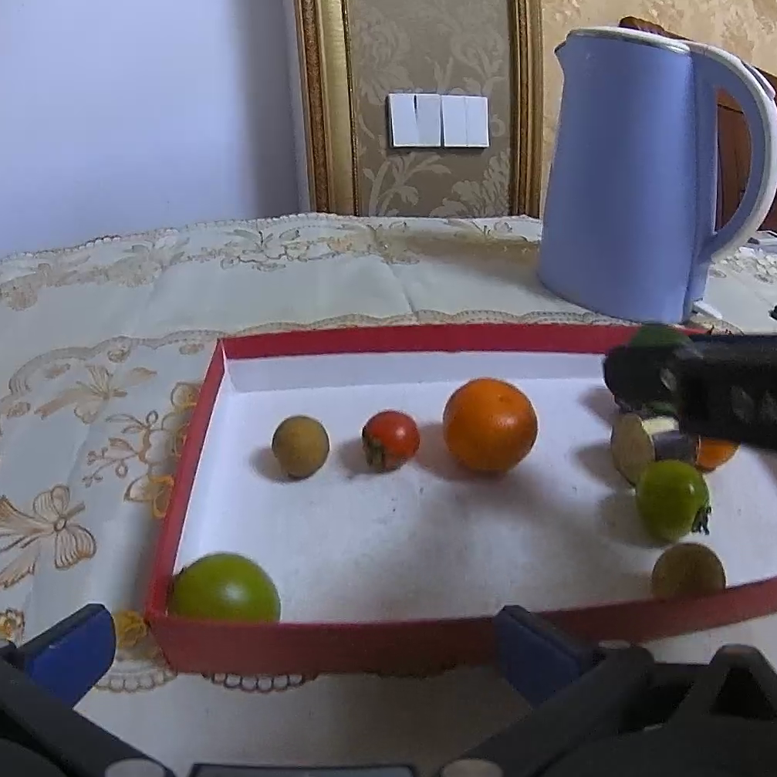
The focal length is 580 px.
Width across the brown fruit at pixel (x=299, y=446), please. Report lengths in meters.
Around 0.026m, I'd say.
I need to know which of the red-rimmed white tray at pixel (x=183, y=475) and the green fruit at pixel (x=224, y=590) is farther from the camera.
The red-rimmed white tray sits farther back.
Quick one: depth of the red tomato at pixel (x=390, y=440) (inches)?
It's about 9.7in away.
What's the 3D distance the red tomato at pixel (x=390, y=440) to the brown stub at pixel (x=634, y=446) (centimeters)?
It's about 11.6cm.
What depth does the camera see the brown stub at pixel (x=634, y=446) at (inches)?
Its depth is about 9.2in.
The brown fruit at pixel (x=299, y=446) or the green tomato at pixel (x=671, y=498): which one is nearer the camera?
The green tomato sits closer.
